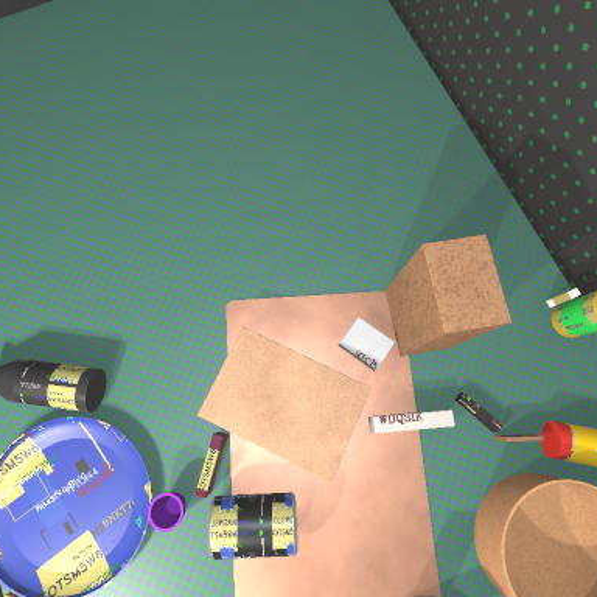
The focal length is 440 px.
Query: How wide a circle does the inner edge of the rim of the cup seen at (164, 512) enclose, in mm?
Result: 39 millimetres
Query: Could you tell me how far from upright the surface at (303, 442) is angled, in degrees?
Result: 90 degrees
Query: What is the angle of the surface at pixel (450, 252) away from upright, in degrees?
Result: 90 degrees
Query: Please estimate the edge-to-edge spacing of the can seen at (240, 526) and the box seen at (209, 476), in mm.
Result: 8 millimetres
